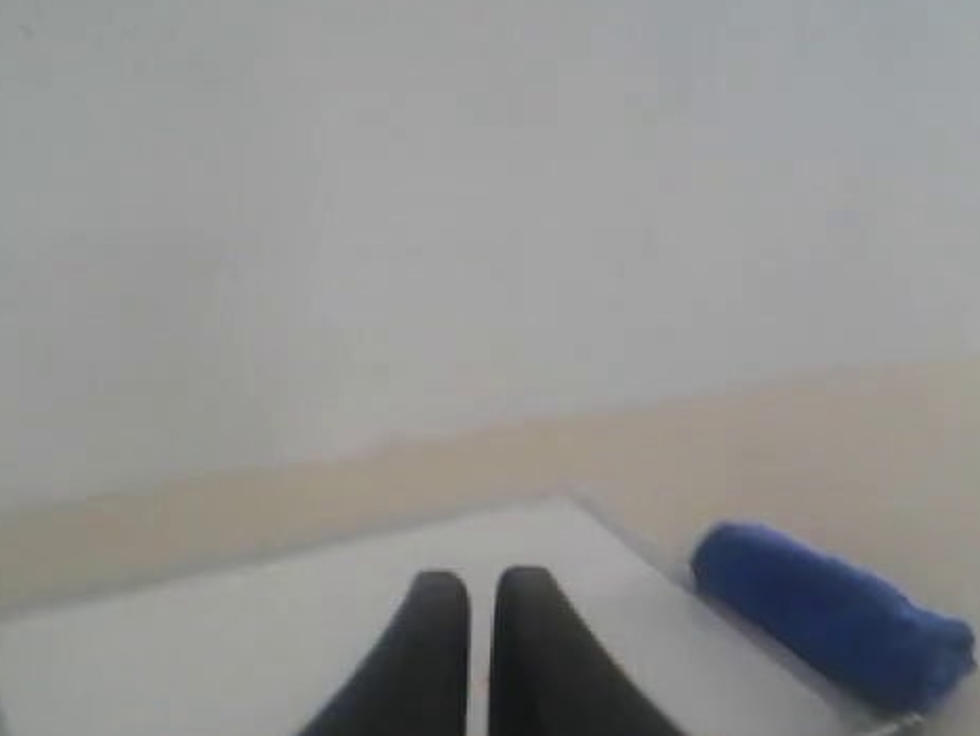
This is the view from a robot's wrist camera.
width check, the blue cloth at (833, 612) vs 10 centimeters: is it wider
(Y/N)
N.
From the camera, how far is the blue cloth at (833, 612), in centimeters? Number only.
57.5
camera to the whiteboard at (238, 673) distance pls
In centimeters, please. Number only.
54.3
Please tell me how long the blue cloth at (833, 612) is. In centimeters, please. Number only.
16.6
